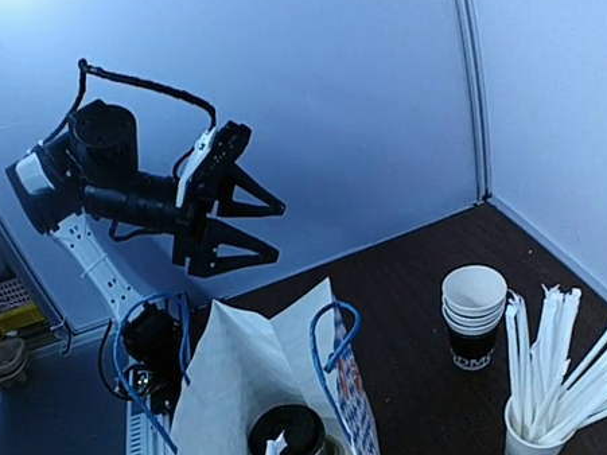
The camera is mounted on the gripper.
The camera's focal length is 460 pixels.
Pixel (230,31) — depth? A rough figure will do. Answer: approximately 73 centimeters
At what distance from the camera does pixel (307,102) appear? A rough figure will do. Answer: approximately 83 centimeters
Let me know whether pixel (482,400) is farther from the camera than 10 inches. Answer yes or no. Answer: yes
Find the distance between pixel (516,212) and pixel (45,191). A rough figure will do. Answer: approximately 91 centimeters
